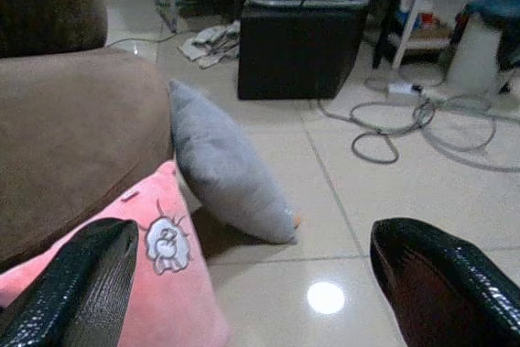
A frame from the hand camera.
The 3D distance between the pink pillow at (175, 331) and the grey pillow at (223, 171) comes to 271 mm.
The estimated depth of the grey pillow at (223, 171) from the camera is 640 mm.
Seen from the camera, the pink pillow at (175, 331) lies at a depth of 514 mm.
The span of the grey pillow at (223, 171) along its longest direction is 405 mm.
